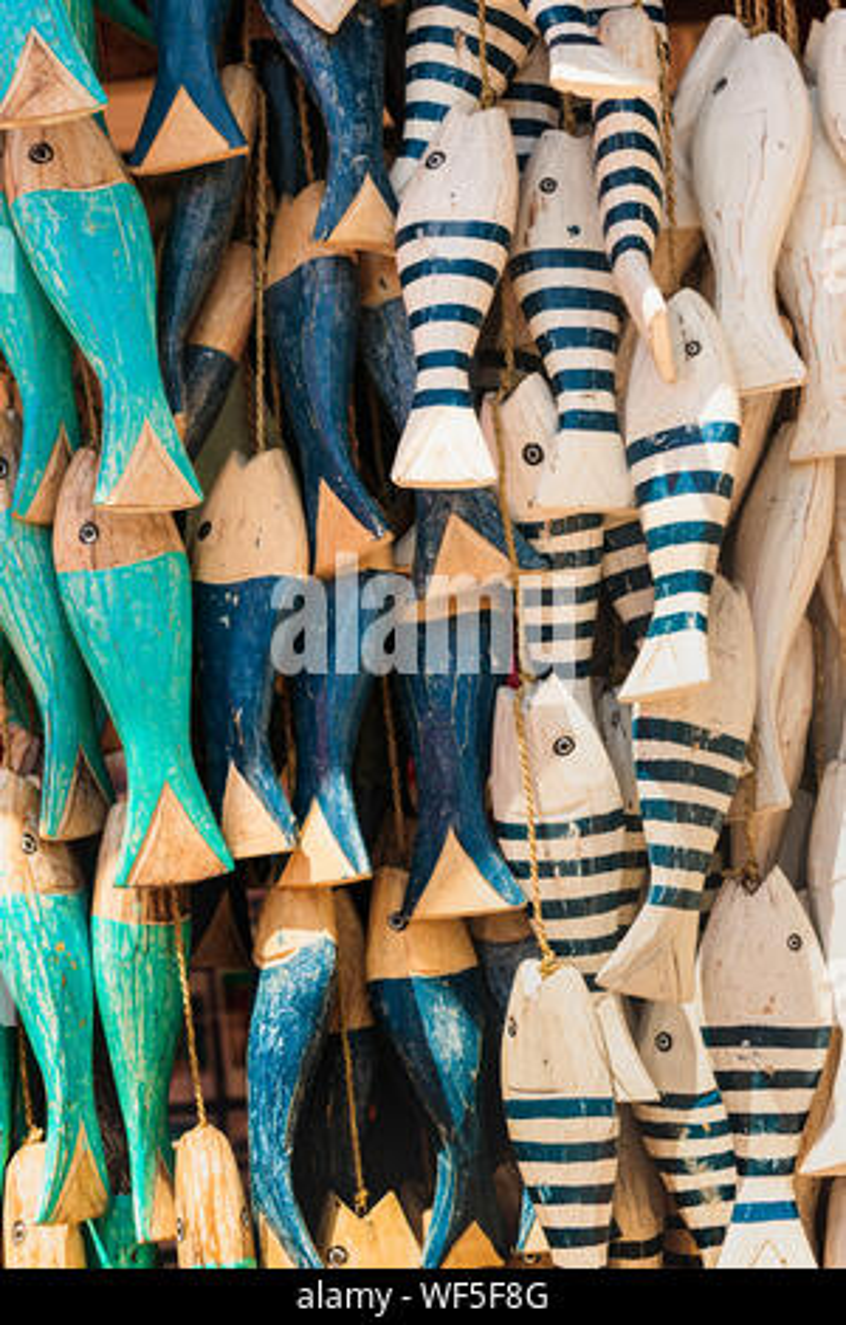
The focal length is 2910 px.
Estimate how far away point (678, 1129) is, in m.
1.084
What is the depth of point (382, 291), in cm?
112.2
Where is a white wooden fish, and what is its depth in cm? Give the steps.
Location: (681, 491)
Opposite edges: (669, 692), (692, 291)
Size in pixels = sqrt((692 - 669)^2 + (692 - 291)^2) = 402 px
Physical size: about 14.5 cm
Depth = focal length * physical size / size in pixels = 2910 * 14.5 / 402 = 105.0 cm
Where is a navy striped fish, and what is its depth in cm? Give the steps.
Location: (689, 804)
Opposite edges: (644, 996), (734, 590)
Size in pixels = sqrt((734 - 644)^2 + (996 - 590)^2) = 416 px
Physical size: about 15.2 cm
Depth = focal length * physical size / size in pixels = 2910 * 15.2 / 416 = 106.3 cm
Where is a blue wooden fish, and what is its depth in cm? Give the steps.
Location: (139, 675)
Opposite edges: (88, 449), (184, 878)
Size in pixels = sqrt((184 - 88)^2 + (878 - 449)^2) = 440 px
Physical size: about 16.4 cm
Depth = focal length * physical size / size in pixels = 2910 * 16.4 / 440 = 108.5 cm
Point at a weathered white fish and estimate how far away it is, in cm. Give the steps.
Location: (765, 1058)
Opposite edges: (768, 875), (768, 1267)
Size in pixels = 1267 - 875 = 392 px
Physical size: about 14.5 cm
Depth = focal length * physical size / size in pixels = 2910 * 14.5 / 392 = 107.6 cm
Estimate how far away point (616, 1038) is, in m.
1.077
